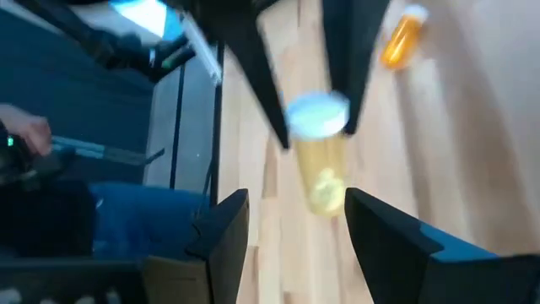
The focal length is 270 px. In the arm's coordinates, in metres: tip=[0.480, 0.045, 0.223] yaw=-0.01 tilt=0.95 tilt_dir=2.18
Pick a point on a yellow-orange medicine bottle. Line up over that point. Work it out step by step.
Yellow-orange medicine bottle: at (402, 45)
Spot straight below the gripper: (428, 233)
Error right in the picture ≈ 0.014 m, ignoring height (the point only appears left of the landing spot because of the viewpoint)
Error up in the picture ≈ 0.210 m
Picture right, in the arm's axes = (cos(yaw), sin(yaw)) = (cos(-0.01), sin(-0.01)) = (1.000, -0.010)
Picture up, in the arm's axes = (-sin(yaw), cos(yaw)) = (0.010, 1.000)
Move = error right · picture right + error up · picture up = 0.014 · (1.000, -0.010) + 0.210 · (0.010, 1.000) = (0.016, 0.210) m
Target = tip + move = (0.480, 0.045) + (0.016, 0.210) = (0.496, 0.255) m
Length of the move = √(0.016² + 0.210²) = 0.211 m
Already lined up (within 0.02 m)? 0.211 ≥ 0.02, so no
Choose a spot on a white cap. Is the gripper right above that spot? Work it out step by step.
White cap: at (418, 13)
Spot straight below the gripper: (428, 233)
Error right in the picture ≈ 0.040 m, ignoring height (the point only appears left of the landing spot because of the viewpoint)
Error up in the picture ≈ 0.233 m
Picture right, in the arm's axes = (cos(yaw), sin(yaw)) = (cos(-0.01), sin(-0.01)) = (1.000, -0.010)
Picture up, in the arm's axes = (-sin(yaw), cos(yaw)) = (0.010, 1.000)
Move = error right · picture right + error up · picture up = 0.040 · (1.000, -0.010) + 0.233 · (0.010, 1.000) = (0.042, 0.233) m
Target = tip + move = (0.480, 0.045) + (0.042, 0.233) = (0.522, 0.278) m
Length of the move = √(0.042² + 0.233²) = 0.237 m
Lined up (within 0.02 m)? 0.237 ≥ 0.02, so no
